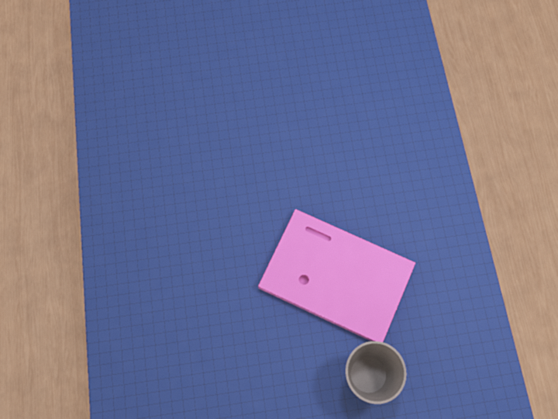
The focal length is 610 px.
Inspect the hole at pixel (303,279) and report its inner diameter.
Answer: Approx. 17 mm.
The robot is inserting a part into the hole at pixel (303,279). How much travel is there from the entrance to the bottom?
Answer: Approx. 14 mm.
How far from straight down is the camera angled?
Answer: Approx. 17 degrees.
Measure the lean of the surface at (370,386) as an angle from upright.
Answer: Approx. 90 degrees.
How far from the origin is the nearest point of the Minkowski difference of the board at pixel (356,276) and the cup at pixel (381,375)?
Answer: Approx. 16 mm.
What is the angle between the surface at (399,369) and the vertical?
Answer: Approx. 10 degrees.
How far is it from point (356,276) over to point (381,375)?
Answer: Approx. 155 mm.
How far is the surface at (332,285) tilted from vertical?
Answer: Approx. 90 degrees.
